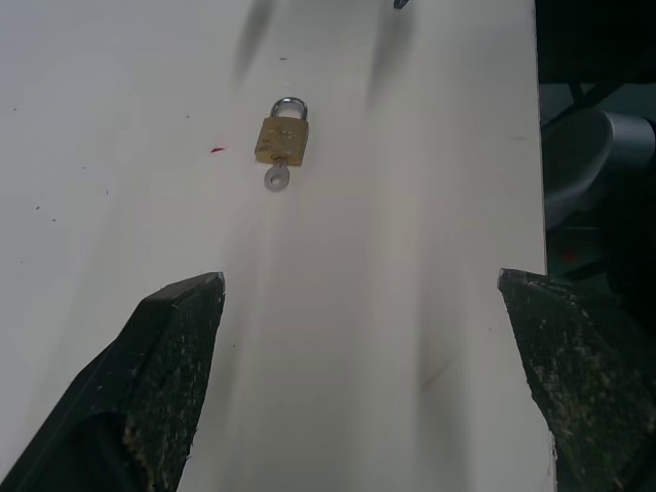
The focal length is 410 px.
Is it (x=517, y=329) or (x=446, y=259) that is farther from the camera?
(x=446, y=259)

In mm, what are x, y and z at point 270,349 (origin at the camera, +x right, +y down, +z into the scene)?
(-22, 39, 152)

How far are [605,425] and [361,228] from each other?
12.3 cm

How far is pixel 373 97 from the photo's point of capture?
20.9 cm

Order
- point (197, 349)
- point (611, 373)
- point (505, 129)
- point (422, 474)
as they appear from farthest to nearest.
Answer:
point (505, 129) > point (422, 474) > point (197, 349) > point (611, 373)

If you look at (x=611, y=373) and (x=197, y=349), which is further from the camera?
(x=197, y=349)

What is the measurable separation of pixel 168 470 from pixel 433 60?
0.724 feet

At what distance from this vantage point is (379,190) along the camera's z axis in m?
0.185

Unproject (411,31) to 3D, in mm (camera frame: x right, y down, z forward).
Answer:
(47, -121, 227)

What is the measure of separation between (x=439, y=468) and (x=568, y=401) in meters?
0.079

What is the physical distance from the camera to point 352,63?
220mm

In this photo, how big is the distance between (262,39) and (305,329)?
0.169 meters

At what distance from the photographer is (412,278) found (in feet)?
0.548

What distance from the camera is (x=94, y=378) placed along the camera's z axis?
6.1cm

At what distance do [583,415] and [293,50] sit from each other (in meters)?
0.218

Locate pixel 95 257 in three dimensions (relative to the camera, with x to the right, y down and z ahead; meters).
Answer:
(-0.099, 0.005, 0.172)

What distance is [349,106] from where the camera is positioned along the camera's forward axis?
207mm

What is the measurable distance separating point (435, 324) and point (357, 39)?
0.539 feet

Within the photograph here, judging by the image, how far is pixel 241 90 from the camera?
213 millimetres

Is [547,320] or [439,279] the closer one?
[547,320]

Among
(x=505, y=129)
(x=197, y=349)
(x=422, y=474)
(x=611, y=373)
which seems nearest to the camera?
(x=611, y=373)

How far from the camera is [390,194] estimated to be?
0.184 meters

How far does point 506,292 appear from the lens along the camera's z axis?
0.327 feet
